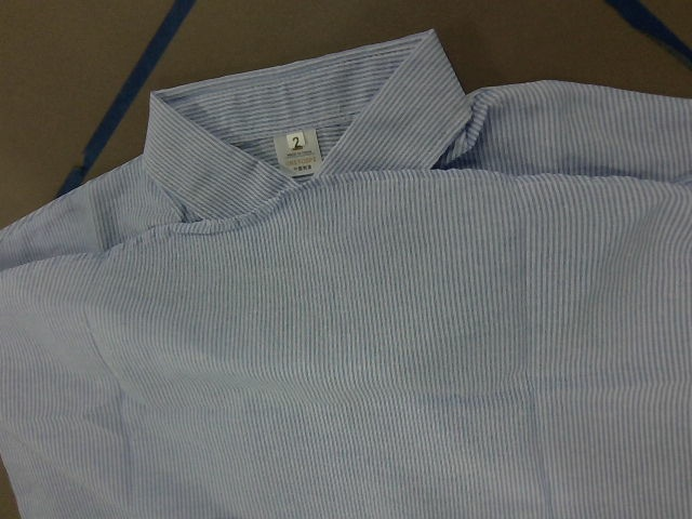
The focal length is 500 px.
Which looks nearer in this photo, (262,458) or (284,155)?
(284,155)

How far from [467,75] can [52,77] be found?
0.245m

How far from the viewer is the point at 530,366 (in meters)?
0.279

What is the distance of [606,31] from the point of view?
24.3cm

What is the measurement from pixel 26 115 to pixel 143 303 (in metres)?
0.138

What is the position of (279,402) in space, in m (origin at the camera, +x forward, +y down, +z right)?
(0.319, 0.093, -0.043)

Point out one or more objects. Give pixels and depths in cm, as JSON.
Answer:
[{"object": "white neck label", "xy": [294, 147], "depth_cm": 28.1}]

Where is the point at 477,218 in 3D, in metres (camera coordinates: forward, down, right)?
(0.265, -0.021, 0.069)

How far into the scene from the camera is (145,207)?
0.961 ft

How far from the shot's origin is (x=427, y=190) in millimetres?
269

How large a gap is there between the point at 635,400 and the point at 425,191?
16.1 centimetres

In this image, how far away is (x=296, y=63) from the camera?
27.0 centimetres

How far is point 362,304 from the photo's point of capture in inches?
11.33

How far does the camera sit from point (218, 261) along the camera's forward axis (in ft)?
1.000

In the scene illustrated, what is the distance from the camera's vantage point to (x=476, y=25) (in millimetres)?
254

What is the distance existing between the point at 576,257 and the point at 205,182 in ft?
0.678

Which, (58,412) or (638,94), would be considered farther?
(58,412)

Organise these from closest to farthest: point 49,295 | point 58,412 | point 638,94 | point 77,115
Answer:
point 638,94
point 77,115
point 49,295
point 58,412
